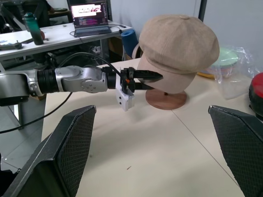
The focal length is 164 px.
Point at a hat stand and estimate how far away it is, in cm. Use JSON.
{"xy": [165, 99], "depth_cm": 54.6}
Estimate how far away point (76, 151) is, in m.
0.07
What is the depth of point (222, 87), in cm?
57.5
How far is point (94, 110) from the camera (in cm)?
9.8
